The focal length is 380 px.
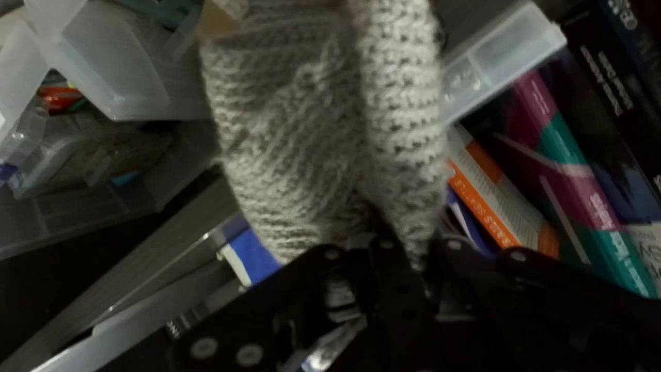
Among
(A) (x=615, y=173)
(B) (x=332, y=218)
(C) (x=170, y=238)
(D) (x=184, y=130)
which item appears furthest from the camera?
(D) (x=184, y=130)

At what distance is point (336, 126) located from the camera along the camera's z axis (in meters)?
0.143

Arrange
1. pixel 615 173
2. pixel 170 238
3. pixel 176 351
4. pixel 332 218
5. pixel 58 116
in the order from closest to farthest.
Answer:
pixel 176 351 → pixel 332 218 → pixel 170 238 → pixel 615 173 → pixel 58 116

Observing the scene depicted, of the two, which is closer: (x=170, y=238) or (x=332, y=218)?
(x=332, y=218)

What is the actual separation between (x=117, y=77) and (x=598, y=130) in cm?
39.5

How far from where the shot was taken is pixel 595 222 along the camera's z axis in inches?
12.26

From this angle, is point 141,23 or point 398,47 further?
point 141,23

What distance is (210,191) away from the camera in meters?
0.237

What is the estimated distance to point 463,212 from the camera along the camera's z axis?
298 mm

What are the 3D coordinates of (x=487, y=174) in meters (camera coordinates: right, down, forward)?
(0.143, -0.011, 0.345)

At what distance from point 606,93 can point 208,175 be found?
1.777ft

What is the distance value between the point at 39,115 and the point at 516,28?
42.4 cm

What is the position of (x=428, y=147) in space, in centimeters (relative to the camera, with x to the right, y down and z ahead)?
(3.2, -1.3, 12.5)

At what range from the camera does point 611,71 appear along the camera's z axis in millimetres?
285

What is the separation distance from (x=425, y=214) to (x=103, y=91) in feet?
0.975

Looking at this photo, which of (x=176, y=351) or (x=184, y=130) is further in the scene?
(x=184, y=130)

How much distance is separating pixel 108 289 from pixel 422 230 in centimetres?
26.9

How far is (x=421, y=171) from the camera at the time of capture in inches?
4.97

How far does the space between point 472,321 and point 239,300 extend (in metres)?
0.059

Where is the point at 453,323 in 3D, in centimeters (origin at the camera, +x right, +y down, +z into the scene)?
(3.0, 3.4, 9.3)

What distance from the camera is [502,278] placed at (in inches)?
3.98

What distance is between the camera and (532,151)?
0.345 meters

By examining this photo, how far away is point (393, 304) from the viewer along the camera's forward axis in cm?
9.0
